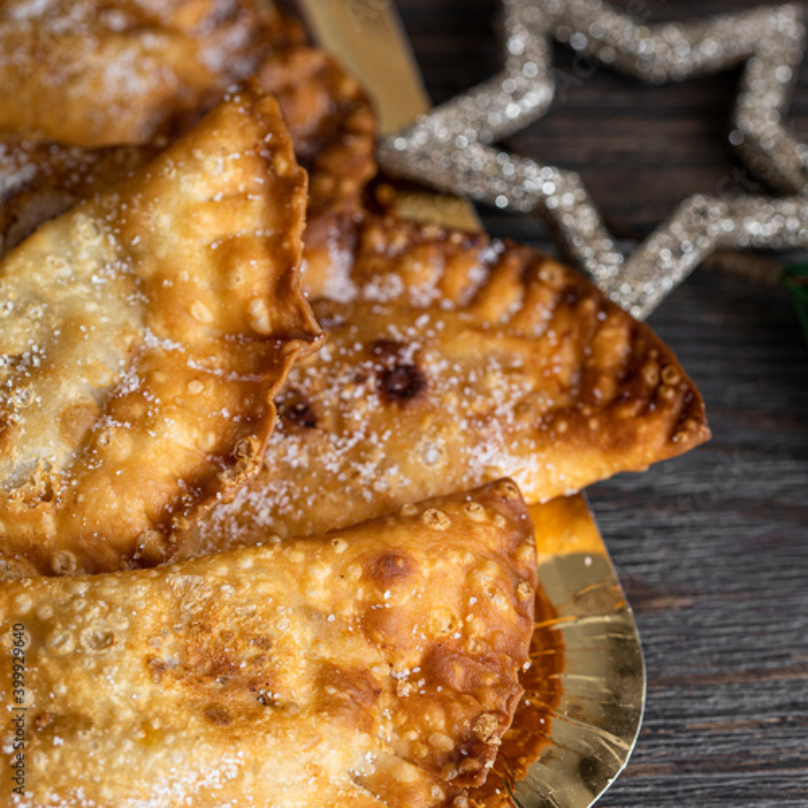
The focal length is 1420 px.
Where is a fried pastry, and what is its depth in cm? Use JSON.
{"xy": [458, 388], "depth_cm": 22.2}
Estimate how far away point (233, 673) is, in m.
0.191
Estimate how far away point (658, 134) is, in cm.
28.1
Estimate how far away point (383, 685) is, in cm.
19.6
